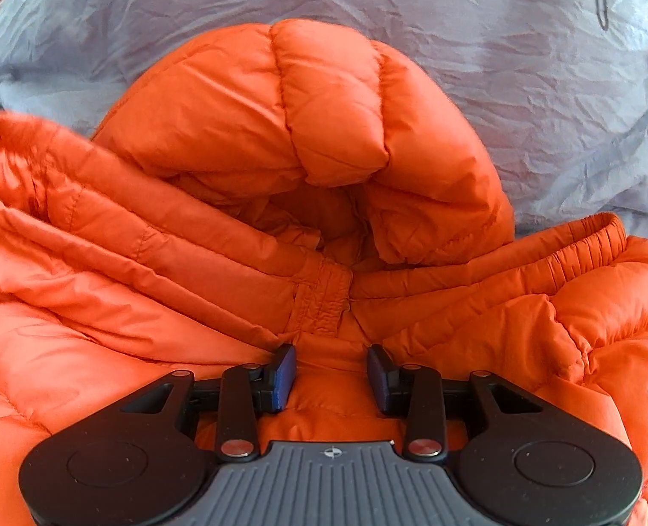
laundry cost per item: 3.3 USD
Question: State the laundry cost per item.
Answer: 3.3 USD

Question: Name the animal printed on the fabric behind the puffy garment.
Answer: There is no animal printed on that fabric; it is plain and wrinkled.

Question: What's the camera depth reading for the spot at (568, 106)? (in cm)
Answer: 15.1 cm

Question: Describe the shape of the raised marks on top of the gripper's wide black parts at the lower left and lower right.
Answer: They are round, like flat discs.

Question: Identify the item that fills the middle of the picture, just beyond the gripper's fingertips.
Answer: An orange puffer jacket

